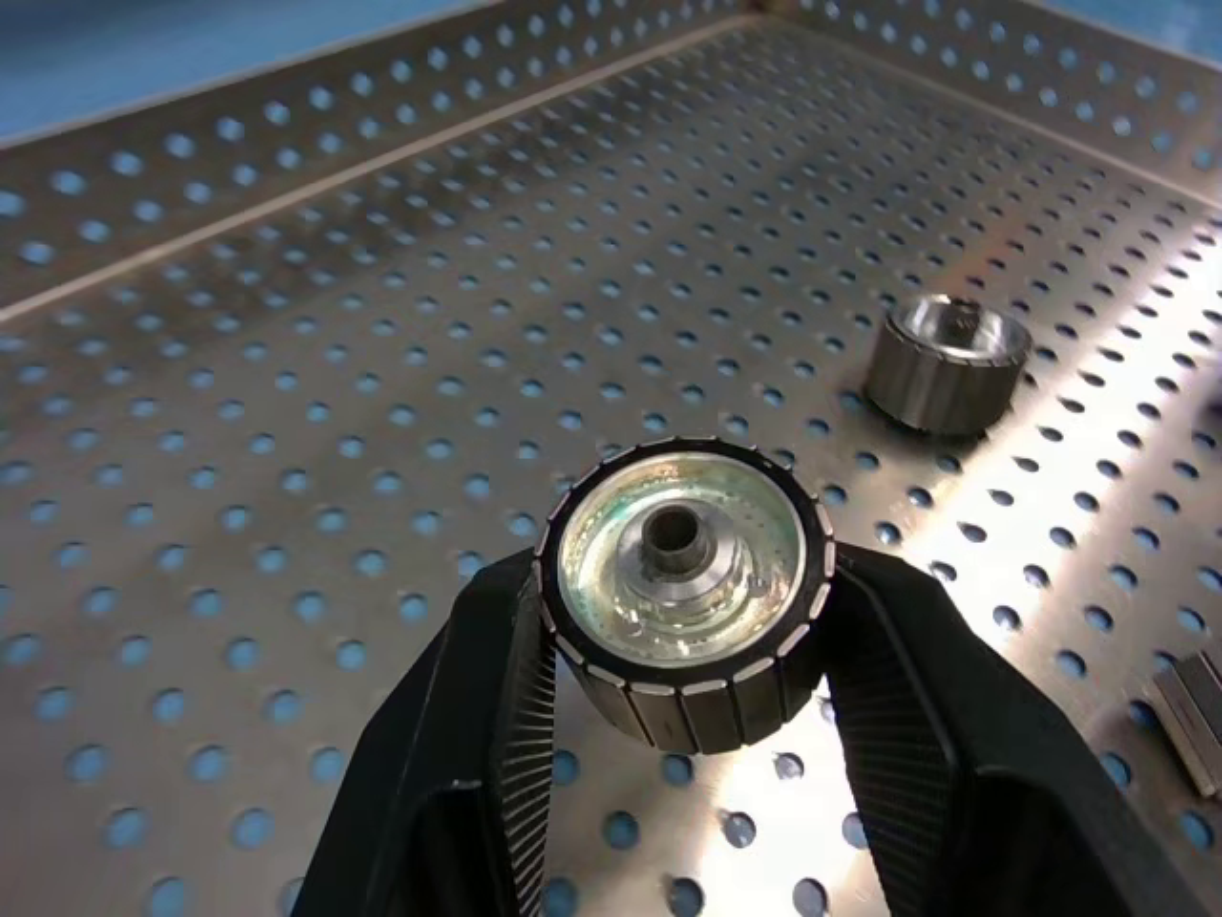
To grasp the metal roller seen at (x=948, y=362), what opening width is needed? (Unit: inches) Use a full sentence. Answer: Width-wise, the metal roller seen at (x=948, y=362) comes in at 1.5in.
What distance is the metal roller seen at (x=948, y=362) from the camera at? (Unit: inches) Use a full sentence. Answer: Measured from the camera, the metal roller seen at (x=948, y=362) is 7.6in away.
